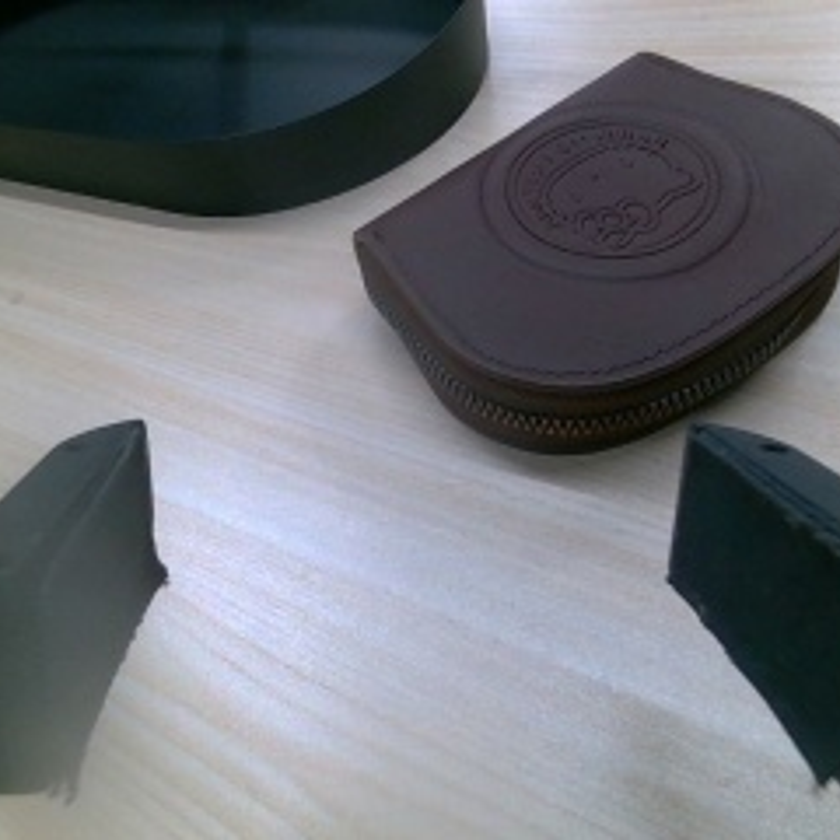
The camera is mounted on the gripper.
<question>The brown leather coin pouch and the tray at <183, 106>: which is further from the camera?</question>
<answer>tray</answer>
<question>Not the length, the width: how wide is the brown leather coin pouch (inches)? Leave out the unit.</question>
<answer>4.3</answer>
